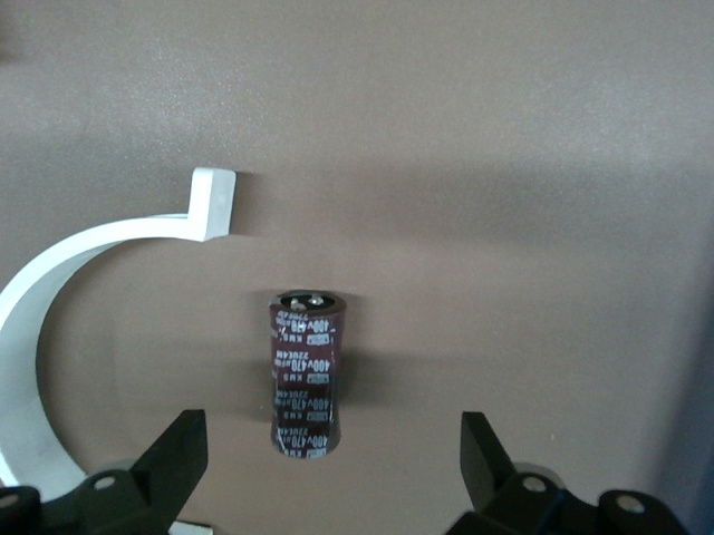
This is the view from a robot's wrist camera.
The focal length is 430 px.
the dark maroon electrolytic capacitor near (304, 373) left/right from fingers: Left by 1.1 cm.
